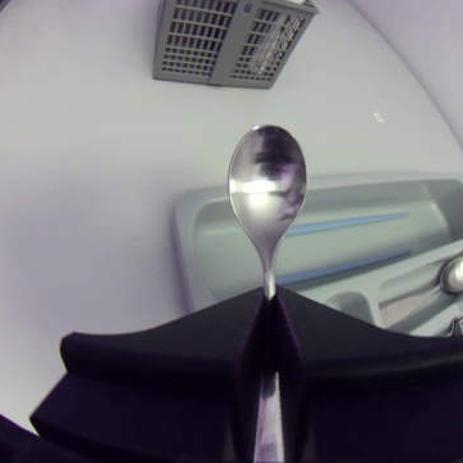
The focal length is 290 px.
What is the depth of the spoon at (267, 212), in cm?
11.2
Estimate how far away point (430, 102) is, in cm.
55.9
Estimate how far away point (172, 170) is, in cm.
23.3
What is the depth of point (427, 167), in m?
0.407
